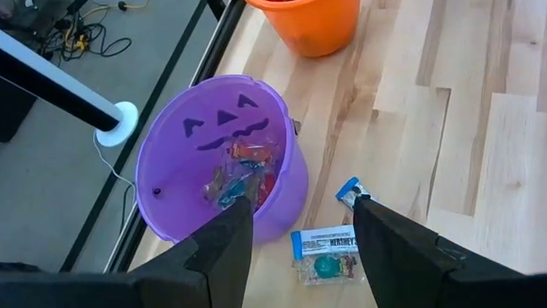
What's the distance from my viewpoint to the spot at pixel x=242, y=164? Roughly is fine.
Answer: 16 inches.
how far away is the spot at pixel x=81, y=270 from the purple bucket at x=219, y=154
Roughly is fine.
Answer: 60 inches.
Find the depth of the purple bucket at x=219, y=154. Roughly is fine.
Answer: 17 inches.
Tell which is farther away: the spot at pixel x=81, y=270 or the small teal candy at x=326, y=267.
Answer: The spot at pixel x=81, y=270.
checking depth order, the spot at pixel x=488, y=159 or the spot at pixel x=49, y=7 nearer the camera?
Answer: The spot at pixel x=488, y=159.
